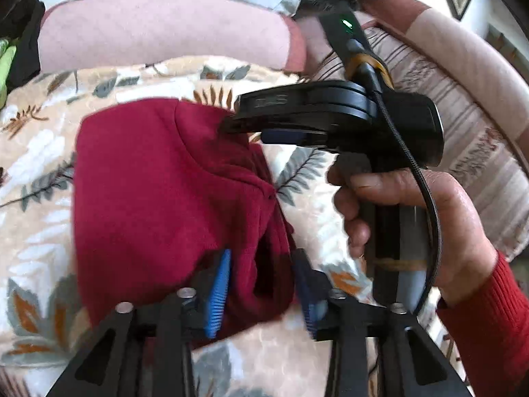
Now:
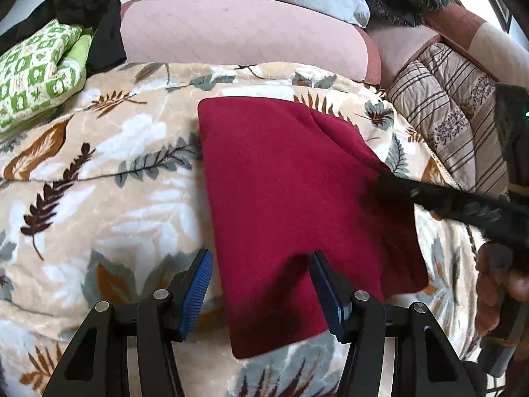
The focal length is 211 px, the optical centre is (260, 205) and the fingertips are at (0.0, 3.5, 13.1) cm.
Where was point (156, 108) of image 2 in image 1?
[56, 123]
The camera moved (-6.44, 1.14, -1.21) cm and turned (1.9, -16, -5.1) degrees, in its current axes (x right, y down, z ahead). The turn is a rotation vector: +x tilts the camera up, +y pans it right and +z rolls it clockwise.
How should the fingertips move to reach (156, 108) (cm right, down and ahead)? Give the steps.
In image 1: (56, 123)
Lens distortion: too large to triangulate
Depth by eye ≈ 26.0 cm
Right of the camera ≈ -15.3 cm
Down from the camera ≈ -14.3 cm
Offset = (right, down, depth) - fingertips = (-15.3, -14.3, 26.0) - (0.0, 3.5, 13.1) = (-15.3, -17.8, 12.9) cm
Between the fingers? no
